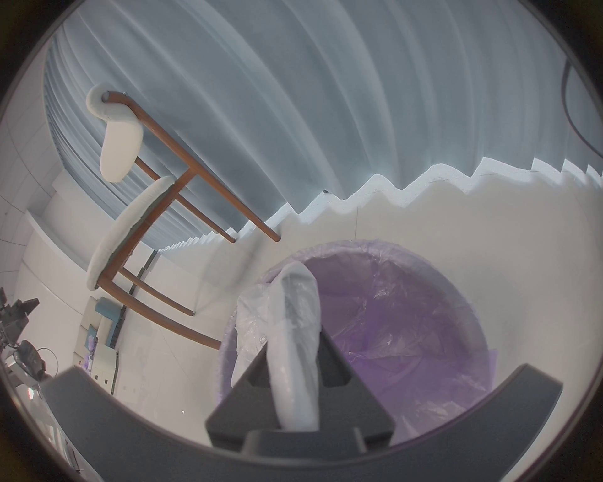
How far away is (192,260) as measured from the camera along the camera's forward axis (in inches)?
42.22

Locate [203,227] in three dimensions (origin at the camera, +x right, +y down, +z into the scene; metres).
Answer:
(-0.676, -0.094, 1.029)

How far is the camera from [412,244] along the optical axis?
13.61 inches

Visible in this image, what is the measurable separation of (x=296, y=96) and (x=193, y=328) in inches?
36.15

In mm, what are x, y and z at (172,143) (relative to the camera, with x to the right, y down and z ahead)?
(-352, -268, 331)

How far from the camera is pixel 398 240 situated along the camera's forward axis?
14.81 inches

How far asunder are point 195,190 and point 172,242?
149.8 cm

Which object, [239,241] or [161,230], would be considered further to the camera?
[161,230]

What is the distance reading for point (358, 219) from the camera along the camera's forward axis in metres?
0.49

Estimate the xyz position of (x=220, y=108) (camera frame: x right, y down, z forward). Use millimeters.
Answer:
(-219, -362, 337)

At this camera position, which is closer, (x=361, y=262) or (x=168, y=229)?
(x=361, y=262)

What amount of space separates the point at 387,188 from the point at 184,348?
3.460 feet

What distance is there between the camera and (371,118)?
0.32 meters

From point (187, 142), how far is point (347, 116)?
531mm

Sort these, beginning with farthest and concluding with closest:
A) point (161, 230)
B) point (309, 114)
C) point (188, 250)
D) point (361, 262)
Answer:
point (161, 230) > point (188, 250) > point (309, 114) > point (361, 262)

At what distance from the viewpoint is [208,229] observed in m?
1.03

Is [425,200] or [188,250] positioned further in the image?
[188,250]

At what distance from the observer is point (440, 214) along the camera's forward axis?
34.0cm

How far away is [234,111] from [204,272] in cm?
80.6

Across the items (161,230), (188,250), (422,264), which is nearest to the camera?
(422,264)

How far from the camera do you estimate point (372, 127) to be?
1.120 ft

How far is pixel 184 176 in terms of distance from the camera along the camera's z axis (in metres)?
0.39

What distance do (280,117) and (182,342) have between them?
0.99 meters
